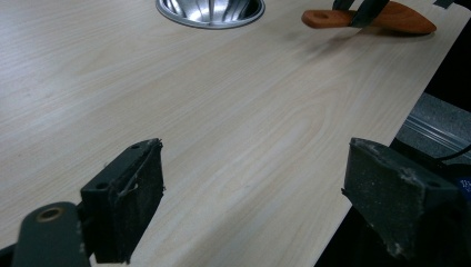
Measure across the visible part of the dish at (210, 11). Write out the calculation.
Physical size ≈ 12.6 cm
Edges: (162, 15), (261, 15)
Size in the image = 261 − 162 = 99 px
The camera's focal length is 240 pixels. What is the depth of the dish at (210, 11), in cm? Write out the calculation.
Distance = focal length × physical size / size in the image = 240 × 12.6 / 99 = 30.5 cm
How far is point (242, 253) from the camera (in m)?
0.135
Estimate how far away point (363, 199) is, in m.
0.084
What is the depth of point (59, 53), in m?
0.233
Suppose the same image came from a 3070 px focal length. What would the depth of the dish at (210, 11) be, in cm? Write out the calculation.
Distance = focal length × physical size / size in the image = 3070 × 12.6 / 99 = 390.7 cm
